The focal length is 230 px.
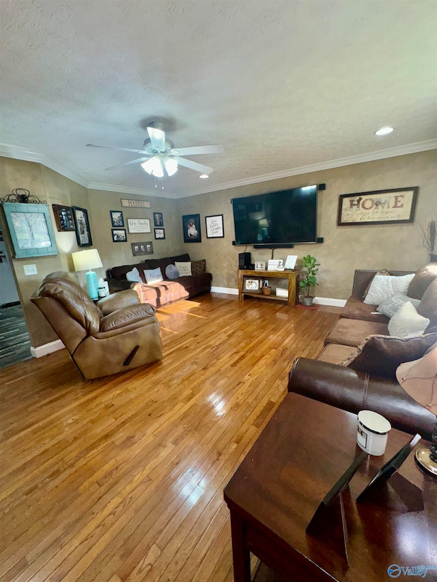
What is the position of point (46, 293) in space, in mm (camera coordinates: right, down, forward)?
(-1530, 24, 2012)

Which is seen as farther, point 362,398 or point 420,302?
point 420,302

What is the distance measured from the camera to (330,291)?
4168 mm

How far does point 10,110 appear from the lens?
1.83 metres

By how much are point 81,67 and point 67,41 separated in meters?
0.19

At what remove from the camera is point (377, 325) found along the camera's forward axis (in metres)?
2.28

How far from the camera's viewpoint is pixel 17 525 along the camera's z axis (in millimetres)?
1173

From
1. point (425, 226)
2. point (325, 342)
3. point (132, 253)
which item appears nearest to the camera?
point (325, 342)

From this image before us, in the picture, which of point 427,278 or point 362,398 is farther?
point 427,278

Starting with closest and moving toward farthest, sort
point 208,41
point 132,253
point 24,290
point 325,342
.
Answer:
1. point 208,41
2. point 325,342
3. point 24,290
4. point 132,253

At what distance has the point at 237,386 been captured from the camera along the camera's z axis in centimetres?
213

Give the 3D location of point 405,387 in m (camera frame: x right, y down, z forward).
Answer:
(0.59, 0.31, 0.72)

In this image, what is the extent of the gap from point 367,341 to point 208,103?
2.15 meters

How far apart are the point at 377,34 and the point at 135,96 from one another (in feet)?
5.36

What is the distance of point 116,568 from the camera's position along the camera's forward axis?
0.99 m

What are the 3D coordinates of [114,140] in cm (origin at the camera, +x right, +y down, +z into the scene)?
(-115, -166, 248)

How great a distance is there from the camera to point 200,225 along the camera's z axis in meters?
5.56

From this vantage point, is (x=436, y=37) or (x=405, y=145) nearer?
(x=436, y=37)

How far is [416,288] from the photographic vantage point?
2453 millimetres

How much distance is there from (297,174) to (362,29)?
9.41 ft

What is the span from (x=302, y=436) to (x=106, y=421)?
158cm

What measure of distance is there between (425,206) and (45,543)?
4.98 m

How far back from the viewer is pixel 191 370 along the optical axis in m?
2.41
